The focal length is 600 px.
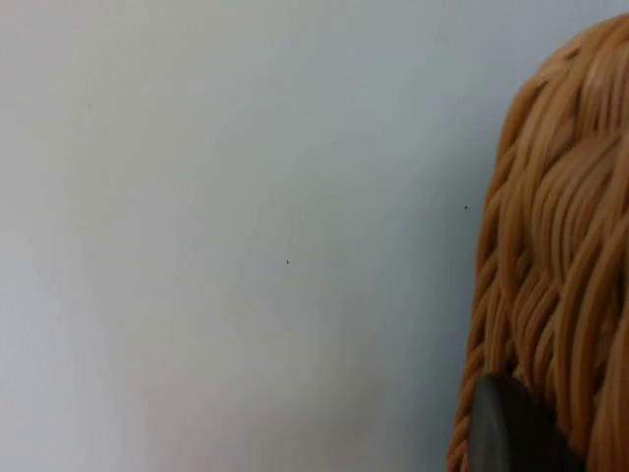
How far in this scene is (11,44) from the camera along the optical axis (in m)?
0.153

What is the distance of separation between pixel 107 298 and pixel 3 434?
0.155 feet

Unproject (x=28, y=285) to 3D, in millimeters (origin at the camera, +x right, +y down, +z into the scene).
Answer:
(-81, 11, 169)

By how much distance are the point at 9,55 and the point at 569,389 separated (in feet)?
0.492

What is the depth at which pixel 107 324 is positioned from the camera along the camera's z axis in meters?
0.185

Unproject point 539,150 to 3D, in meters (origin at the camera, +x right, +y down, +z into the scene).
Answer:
(0.047, -0.020, 0.129)

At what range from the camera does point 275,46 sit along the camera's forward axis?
182 mm

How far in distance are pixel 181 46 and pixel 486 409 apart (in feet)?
0.435

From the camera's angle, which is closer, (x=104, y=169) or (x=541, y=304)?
(x=541, y=304)

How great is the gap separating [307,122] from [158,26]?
52 mm

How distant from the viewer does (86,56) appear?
0.543 feet

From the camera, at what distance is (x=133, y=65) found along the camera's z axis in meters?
0.173

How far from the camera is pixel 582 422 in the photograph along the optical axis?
10.4 centimetres

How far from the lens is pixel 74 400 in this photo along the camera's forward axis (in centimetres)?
18.5

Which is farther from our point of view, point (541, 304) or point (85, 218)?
point (85, 218)

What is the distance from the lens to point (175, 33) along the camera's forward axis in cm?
17.7

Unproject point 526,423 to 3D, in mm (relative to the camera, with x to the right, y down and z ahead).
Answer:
(33, 28, 97)

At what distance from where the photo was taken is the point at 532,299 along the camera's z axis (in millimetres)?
123

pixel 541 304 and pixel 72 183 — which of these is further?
pixel 72 183

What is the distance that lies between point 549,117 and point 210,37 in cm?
10.1
